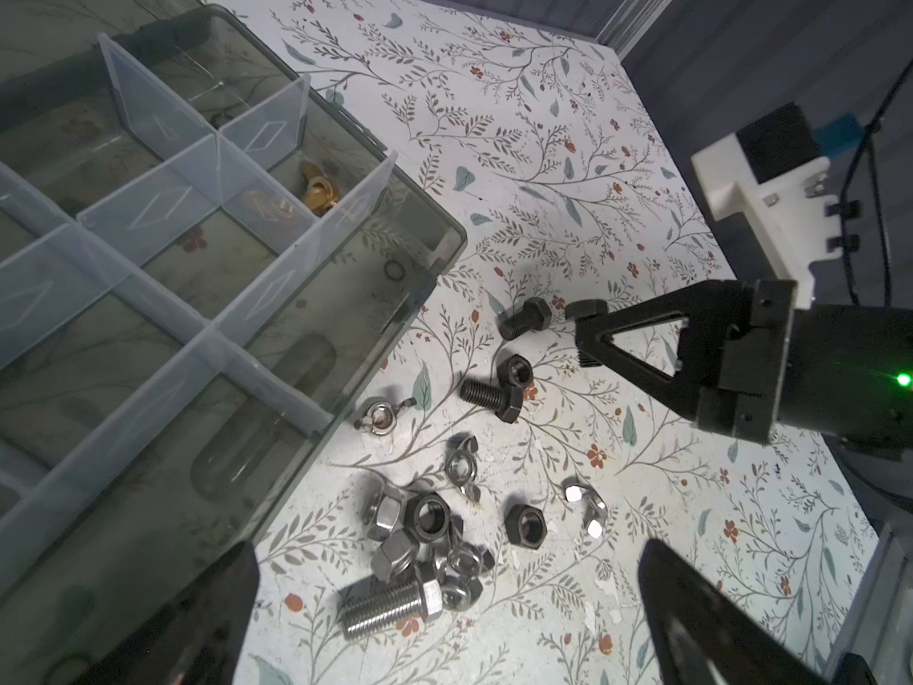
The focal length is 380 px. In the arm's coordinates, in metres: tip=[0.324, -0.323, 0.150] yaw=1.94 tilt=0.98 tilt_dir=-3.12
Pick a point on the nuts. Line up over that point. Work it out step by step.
Nuts: pixel (392, 516)
Where the gripper would land: (334, 544)
Offset right in the image ≈ 0.023 m
Offset up in the image ≈ 0.013 m
Image right, in the arm's axes = (cos(yaw), sin(yaw)) = (cos(1.94), sin(1.94)) = (-0.361, 0.933)
Image up, in the arm's axes = (-sin(yaw), cos(yaw)) = (-0.933, -0.361)
Move = offset right × image right + offset up × image up = 0.023 × (-0.361, 0.933) + 0.013 × (-0.933, -0.361) = (-0.020, 0.017) m
Goal = tip + move = (0.324, -0.323) + (-0.020, 0.017) = (0.304, -0.306) m
Distance to move = √((-0.020)² + 0.017²) = 0.026 m
Lined up to begin with (within 0.02 m)? 0.026 ≥ 0.02, so no
